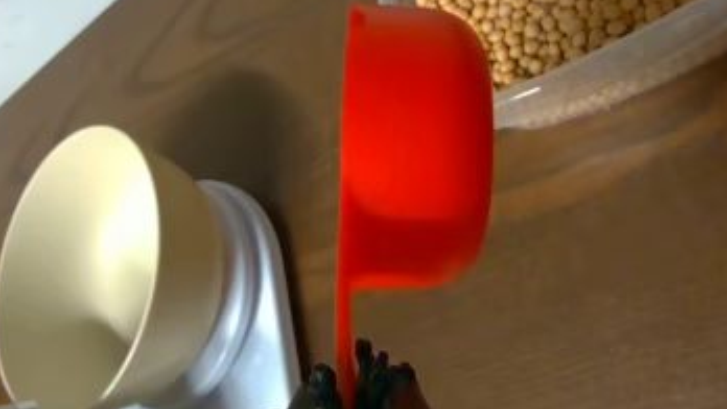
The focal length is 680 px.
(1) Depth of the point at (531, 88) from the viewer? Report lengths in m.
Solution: 0.258 m
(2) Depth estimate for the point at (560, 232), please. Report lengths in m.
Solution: 0.315 m
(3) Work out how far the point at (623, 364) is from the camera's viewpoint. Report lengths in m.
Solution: 0.288 m
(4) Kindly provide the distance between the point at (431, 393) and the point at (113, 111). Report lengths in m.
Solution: 0.383 m
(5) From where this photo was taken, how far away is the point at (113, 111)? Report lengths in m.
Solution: 0.573 m
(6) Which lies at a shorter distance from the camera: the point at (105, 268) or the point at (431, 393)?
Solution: the point at (431, 393)
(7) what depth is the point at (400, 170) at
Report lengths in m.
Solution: 0.098 m
